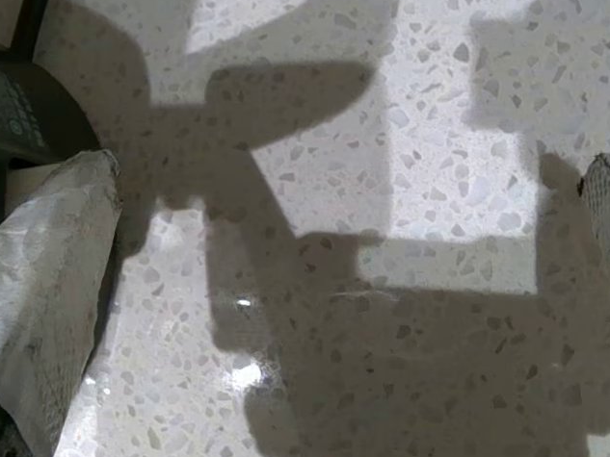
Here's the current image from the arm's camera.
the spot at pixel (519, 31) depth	14.9 centimetres
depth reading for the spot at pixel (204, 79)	17.0 centimetres
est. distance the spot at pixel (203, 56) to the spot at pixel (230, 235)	5.1 centimetres
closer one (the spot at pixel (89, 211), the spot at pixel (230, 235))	the spot at pixel (89, 211)
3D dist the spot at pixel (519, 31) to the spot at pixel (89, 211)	10.7 centimetres
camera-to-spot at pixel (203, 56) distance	17.1 centimetres
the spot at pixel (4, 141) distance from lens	13.2 centimetres
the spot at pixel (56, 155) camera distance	14.7 centimetres
